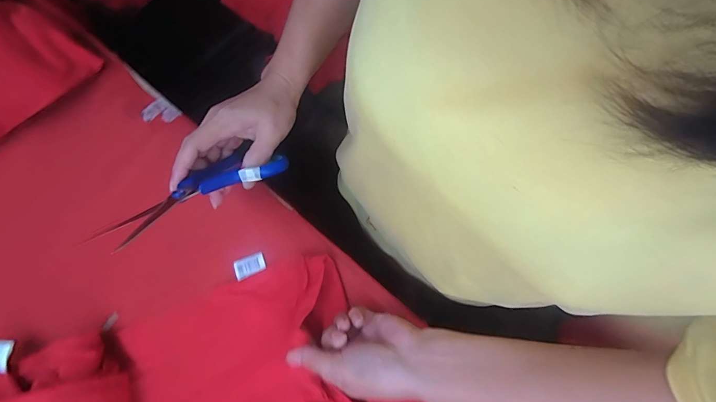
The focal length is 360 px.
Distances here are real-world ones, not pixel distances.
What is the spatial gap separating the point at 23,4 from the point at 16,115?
0.524 feet

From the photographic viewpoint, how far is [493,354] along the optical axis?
27.8 centimetres

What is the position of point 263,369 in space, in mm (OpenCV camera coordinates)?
(-95, 169, 356)

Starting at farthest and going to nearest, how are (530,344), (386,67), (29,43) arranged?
(29,43) → (530,344) → (386,67)

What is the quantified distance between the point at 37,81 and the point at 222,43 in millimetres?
757

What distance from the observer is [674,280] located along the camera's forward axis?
17.0 cm

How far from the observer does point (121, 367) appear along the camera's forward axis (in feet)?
1.194

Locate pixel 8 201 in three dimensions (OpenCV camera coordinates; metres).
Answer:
(-0.400, 0.001, 0.392)

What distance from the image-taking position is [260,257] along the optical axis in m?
0.395

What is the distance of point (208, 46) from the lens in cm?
105.4

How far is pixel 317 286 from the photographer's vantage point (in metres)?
0.361

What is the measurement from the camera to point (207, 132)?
30.3cm

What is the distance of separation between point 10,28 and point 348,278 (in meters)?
0.492

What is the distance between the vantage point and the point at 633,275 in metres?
0.178

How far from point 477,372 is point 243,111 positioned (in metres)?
0.289

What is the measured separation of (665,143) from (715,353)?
0.157 metres

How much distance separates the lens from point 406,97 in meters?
0.210

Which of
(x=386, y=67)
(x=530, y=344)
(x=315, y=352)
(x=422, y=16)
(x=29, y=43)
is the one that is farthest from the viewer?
(x=29, y=43)

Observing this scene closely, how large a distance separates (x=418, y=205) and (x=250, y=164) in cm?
15.5

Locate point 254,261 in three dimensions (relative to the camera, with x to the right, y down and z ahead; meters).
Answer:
(-0.115, 0.068, 0.393)

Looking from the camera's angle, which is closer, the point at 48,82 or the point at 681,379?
the point at 681,379

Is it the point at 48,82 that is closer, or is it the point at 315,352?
the point at 315,352

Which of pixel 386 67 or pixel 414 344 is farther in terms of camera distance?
pixel 414 344
